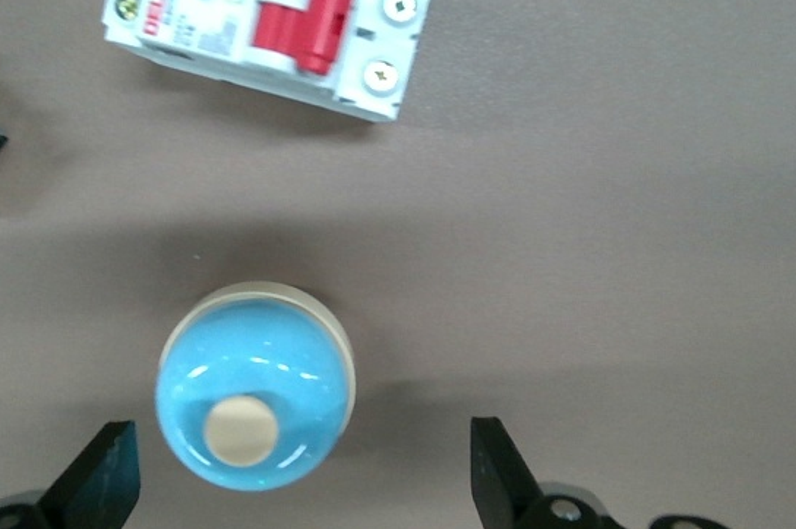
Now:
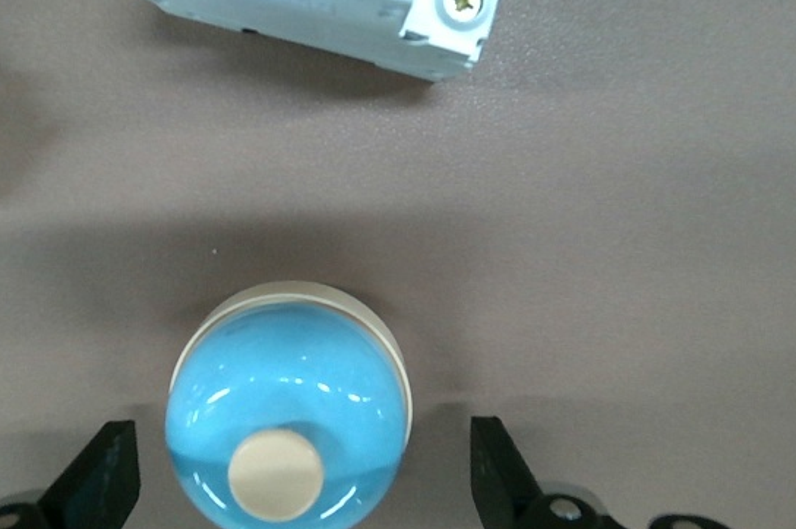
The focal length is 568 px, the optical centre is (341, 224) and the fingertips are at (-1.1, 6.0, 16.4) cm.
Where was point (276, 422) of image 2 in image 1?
[243, 392]
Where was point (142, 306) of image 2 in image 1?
[139, 300]
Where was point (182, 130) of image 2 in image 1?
[171, 158]
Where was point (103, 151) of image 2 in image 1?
[106, 174]
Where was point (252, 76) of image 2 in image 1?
[229, 116]
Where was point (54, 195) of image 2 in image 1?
[66, 209]
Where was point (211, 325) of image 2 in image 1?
[194, 316]
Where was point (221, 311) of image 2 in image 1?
[202, 305]
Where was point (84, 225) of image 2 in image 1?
[90, 234]
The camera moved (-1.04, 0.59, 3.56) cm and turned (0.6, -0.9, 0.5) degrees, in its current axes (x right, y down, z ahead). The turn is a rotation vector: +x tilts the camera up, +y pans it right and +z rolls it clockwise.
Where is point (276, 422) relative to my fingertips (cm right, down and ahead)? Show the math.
Match in image 1: (243, 392)
Lens distortion: small
Without the rotation = (243, 392) rotated by (-0.6, 0.9, -0.5) degrees = (253, 399)
Disparity in x = 253 - 276 = -23 px
Pixels from centre = 253 - 341 = -88 px
Depth = (focal length * move right - pixels from centre * move ahead) / disparity = (568 * (-1.04) - (-88) * 3.56) / (-23) = (-590.72 - (-313.28)) / (-23) = -277.44 / (-23) = 12.1 cm
Right of the camera = (x - centre x) * depth / focal length = (276 - 341) * 12.1 / 568 = -1.4 cm
Down from the camera = (y - centre y) * depth / focal length = (422 - 224) * 12.1 / 568 = 4.2 cm
Offset = (right, down, depth) - fingertips = (-1.4, 4.2, 12.1) - (-1.1, 6.0, 16.4) = (-0.3, -1.8, -4.3) cm
Between the fingers? no
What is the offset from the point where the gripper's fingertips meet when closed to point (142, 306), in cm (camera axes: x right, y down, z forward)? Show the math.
Match in image 1: (139, 300)
Lens distortion: small
Without the rotation = (139, 300) rotated by (-0.6, 0.9, -0.5) degrees = (149, 307)
Disparity in x = 149 - 142 = 7 px, too small to triangulate
Estimated depth ≈ 15.4 cm
Right of the camera = (x - centre x) * depth / focal length = (142 - 341) * 15.4 / 568 = -5.4 cm
Down from the camera = (y - centre y) * depth / focal length = (306 - 224) * 15.4 / 568 = 2.2 cm
Offset = (right, down, depth) - fingertips = (-5.4, 2.2, 15.4) - (-1.1, 6.0, 16.4) = (-4.3, -3.8, -1.0) cm
Between the fingers? no
